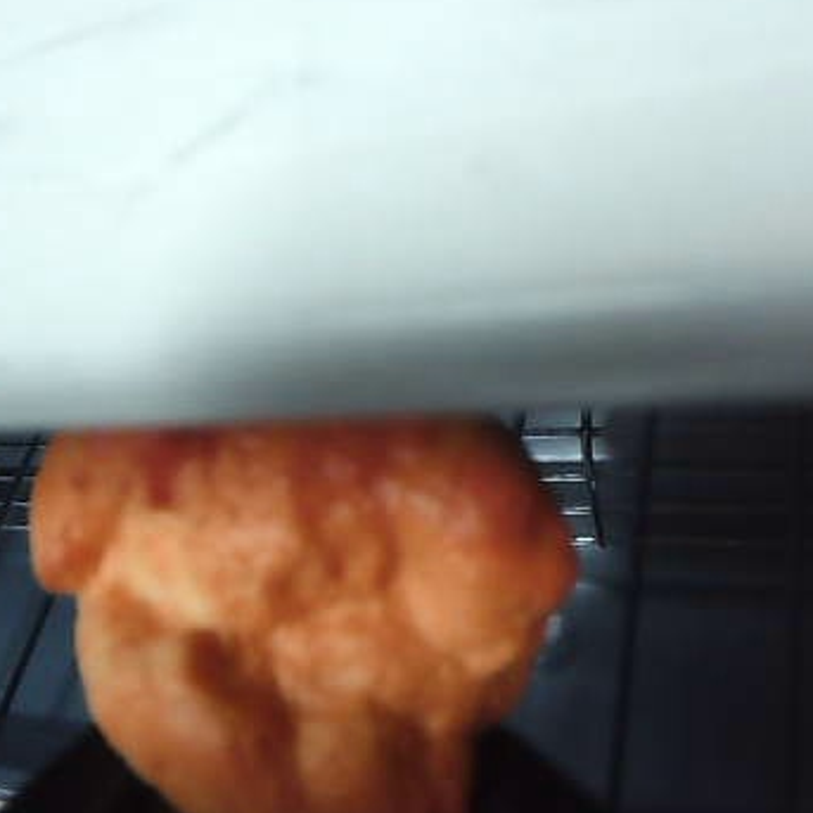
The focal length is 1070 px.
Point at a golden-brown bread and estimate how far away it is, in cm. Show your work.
Position in the image: (316, 600)
Edge pixels: (84, 675), (531, 658)
Span in pixels = sqrt((531 - 84)^2 + (675 - 658)^2) = 447 px
True span ≈ 3.7 cm
Depth = focal length * true span / span in pixels = 1070 * 3.7 / 447 = 8.9 cm
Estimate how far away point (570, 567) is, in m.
0.090
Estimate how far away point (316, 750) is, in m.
0.083
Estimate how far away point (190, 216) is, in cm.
6.3
